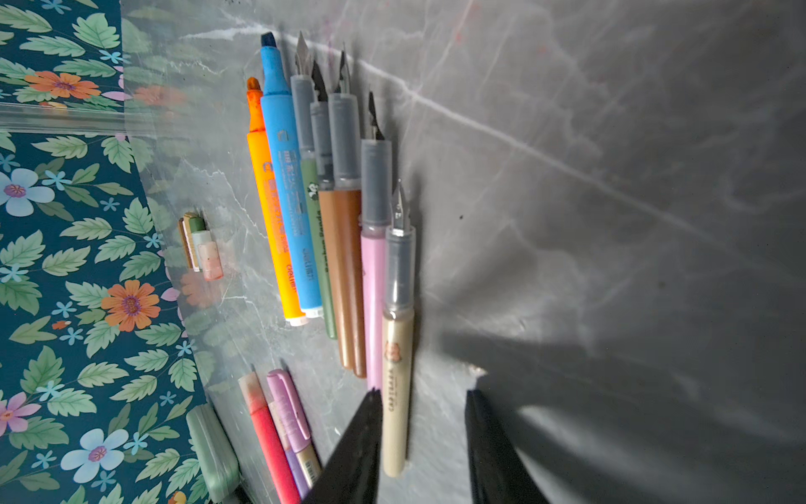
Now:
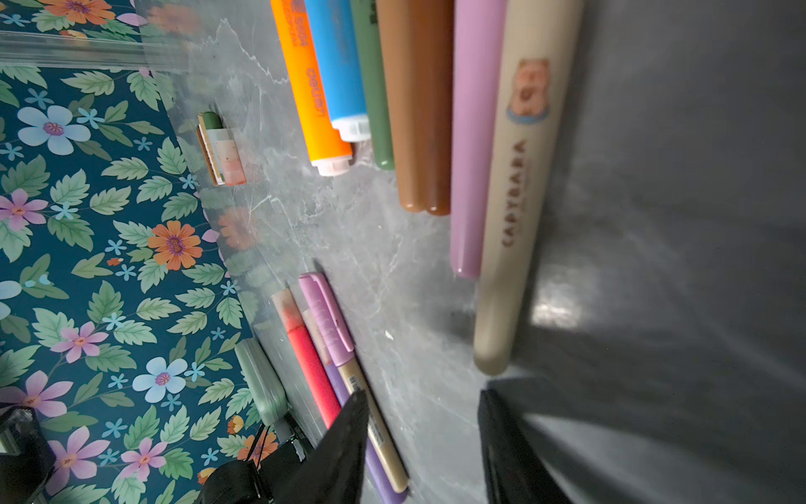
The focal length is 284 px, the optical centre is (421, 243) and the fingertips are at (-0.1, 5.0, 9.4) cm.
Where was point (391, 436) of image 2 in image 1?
out of view
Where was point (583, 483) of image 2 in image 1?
out of view
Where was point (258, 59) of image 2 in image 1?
[248, 213]
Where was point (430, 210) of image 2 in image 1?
[356, 374]
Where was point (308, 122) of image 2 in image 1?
[283, 286]
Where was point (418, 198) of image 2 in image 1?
[350, 364]
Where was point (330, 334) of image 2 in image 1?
[291, 425]
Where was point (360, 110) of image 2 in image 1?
[318, 305]
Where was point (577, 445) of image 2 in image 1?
out of view
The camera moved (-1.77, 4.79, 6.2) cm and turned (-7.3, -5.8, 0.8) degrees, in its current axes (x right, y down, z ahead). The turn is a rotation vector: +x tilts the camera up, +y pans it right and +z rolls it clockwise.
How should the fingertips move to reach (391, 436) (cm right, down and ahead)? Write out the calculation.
Match in image 1: out of view, so can't triangulate
Depth by eye: about 17.6 cm
Right of the camera: about -1.9 cm
Down from the camera: about 11.3 cm
From the fingertips = (right, down, depth) - fingertips = (-1.9, 11.3, 17.6) - (-0.1, 5.0, 9.4) = (-1.8, 6.3, 8.2) cm
Would closing now pinch that exact spot? no
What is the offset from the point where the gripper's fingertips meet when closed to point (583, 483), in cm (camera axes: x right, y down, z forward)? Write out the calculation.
Match in image 1: out of view, so can't triangulate
Depth by eye: about 7.7 cm
Right of the camera: about 4.4 cm
Down from the camera: about 6.2 cm
From the fingertips = (right, down, depth) - fingertips = (4.4, 6.2, 7.7) - (-0.1, 5.0, 9.4) = (4.5, 1.2, -1.7) cm
Would closing now pinch that exact spot? maybe
